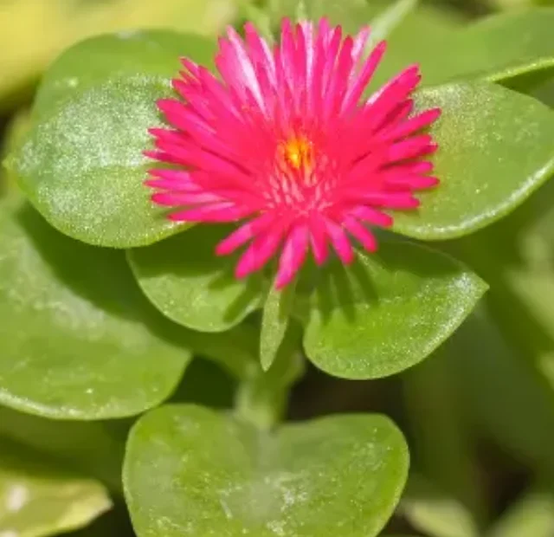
In camera coordinates, the yellow flower center has a depth of 9 centimeters.
The rosette of petals has a depth from the camera of 9 centimeters.
The distance from the camera to the small leaf located at (x=261, y=475) is 10 centimeters.
The segment joining the yellow flower center located at (x=298, y=152) and the small leaf located at (x=261, y=475) has a length of 2 centimeters.
The camera is separated from the green leaf located at (x=102, y=139) by 10 centimeters.
A string stretched from point (x=69, y=191) to point (x=188, y=388) would measure 2 centimeters.
